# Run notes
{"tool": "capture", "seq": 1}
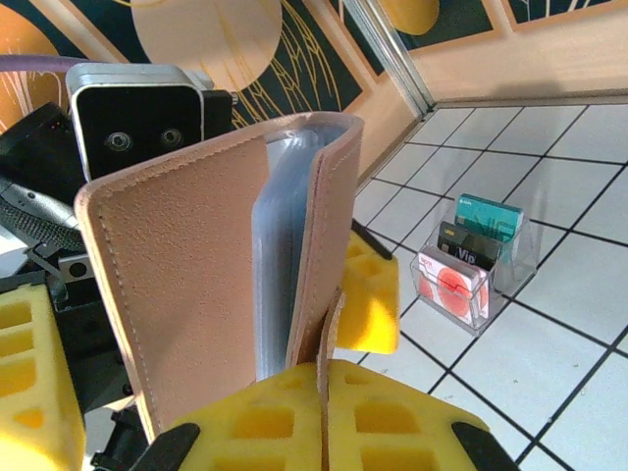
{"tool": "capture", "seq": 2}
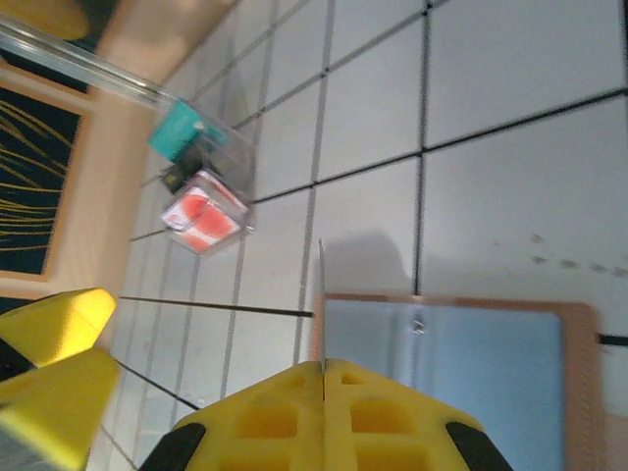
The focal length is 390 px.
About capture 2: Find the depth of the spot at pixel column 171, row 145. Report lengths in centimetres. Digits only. 40.8
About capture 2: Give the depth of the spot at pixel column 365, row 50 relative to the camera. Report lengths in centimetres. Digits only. 29.1
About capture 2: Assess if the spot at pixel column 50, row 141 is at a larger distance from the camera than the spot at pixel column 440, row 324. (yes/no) yes
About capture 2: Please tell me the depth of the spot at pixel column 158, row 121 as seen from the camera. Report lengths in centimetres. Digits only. 71.1
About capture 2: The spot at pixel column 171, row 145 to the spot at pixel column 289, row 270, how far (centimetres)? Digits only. 20.7
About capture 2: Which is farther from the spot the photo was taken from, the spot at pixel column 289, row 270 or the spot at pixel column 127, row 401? spot at pixel column 127, row 401
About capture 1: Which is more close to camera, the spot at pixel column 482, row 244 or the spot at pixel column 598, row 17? spot at pixel column 482, row 244
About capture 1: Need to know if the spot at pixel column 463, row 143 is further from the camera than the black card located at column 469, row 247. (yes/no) yes
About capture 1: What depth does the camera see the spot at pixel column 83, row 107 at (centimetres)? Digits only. 12.9
